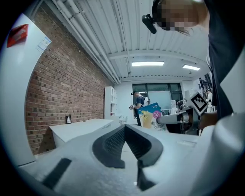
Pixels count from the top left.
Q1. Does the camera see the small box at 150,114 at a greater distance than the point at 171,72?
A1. No.

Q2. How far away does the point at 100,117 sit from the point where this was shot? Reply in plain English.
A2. Around 6.3 ft.

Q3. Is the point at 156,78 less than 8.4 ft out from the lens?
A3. No.

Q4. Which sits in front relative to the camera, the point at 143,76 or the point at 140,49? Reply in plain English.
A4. It looks like the point at 140,49 is nearer.

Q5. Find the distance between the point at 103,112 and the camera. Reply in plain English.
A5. Close to 7.1 ft.

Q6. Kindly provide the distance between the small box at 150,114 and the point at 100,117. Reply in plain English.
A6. It comes to 6.8 ft.

